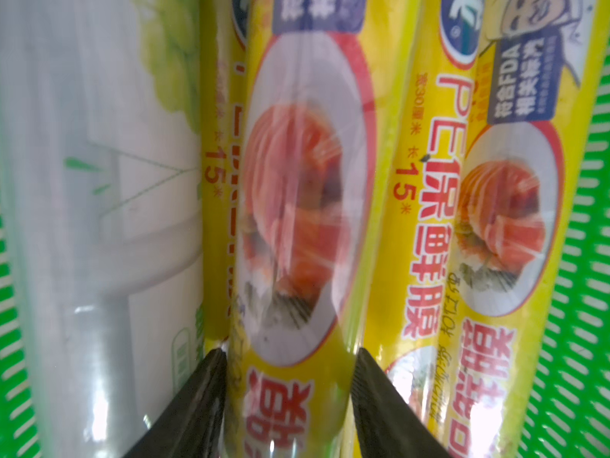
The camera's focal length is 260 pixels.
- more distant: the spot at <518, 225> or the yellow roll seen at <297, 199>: the spot at <518, 225>
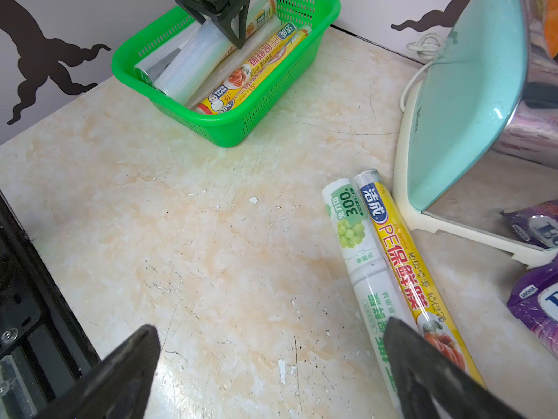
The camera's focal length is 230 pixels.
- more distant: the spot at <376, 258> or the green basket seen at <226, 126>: the green basket seen at <226, 126>
